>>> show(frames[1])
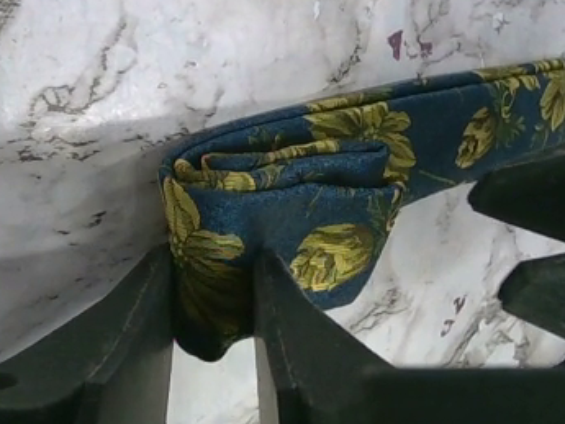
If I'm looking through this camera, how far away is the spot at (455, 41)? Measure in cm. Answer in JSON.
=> {"answer_cm": 22.2}
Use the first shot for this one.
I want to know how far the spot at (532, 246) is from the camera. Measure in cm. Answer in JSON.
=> {"answer_cm": 32.9}
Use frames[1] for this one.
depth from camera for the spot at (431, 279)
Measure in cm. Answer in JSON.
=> {"answer_cm": 26.3}
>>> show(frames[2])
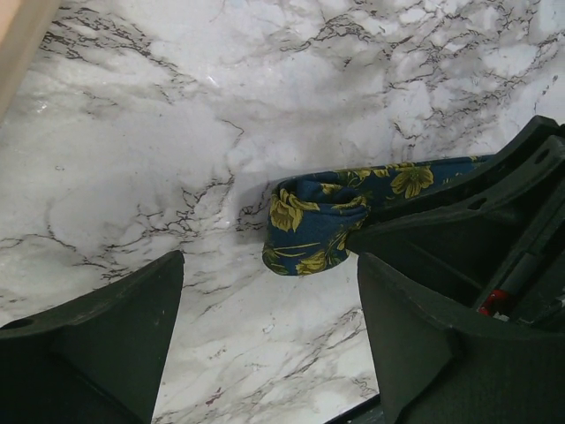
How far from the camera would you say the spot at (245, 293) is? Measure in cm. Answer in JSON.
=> {"answer_cm": 22.6}
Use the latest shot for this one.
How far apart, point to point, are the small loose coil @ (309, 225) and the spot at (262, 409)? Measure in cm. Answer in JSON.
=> {"answer_cm": 16.1}
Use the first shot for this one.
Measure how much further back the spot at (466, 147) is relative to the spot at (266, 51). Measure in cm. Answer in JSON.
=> {"answer_cm": 5.5}
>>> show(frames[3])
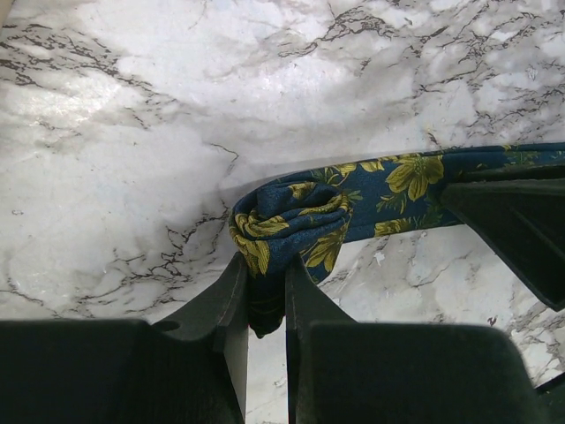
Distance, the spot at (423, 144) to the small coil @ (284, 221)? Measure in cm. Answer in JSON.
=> {"answer_cm": 11.7}
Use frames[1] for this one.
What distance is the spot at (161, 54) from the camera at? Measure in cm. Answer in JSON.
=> {"answer_cm": 13.9}
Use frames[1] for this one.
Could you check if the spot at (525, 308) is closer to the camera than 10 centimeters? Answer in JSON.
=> {"answer": false}
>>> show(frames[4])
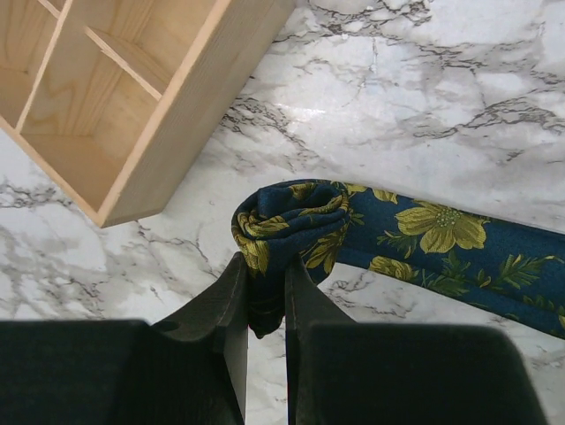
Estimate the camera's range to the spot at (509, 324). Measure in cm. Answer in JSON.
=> {"answer_cm": 18.3}
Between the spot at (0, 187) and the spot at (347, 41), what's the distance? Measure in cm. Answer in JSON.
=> {"answer_cm": 31.1}
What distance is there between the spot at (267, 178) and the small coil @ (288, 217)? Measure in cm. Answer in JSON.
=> {"answer_cm": 8.0}
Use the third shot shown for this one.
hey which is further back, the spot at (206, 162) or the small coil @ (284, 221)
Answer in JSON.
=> {"answer": "spot at (206, 162)"}
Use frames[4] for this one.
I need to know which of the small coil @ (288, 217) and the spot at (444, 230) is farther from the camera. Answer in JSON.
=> {"answer": "spot at (444, 230)"}
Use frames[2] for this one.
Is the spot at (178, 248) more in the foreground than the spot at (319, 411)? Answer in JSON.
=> {"answer": true}
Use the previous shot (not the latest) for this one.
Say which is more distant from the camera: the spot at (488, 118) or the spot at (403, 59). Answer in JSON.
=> {"answer": "spot at (488, 118)"}
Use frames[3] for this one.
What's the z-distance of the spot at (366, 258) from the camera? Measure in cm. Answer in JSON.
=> {"answer_cm": 20.9}
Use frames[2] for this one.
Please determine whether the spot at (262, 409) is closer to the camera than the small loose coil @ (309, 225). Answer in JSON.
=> {"answer": false}
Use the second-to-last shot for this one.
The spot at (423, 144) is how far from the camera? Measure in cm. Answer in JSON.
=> {"answer_cm": 20.6}
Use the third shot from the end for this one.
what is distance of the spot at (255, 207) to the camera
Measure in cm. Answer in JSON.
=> {"answer_cm": 21.4}
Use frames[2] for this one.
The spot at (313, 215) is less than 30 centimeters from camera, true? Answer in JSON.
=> {"answer": true}
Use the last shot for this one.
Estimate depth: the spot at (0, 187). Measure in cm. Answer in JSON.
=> {"answer_cm": 29.8}
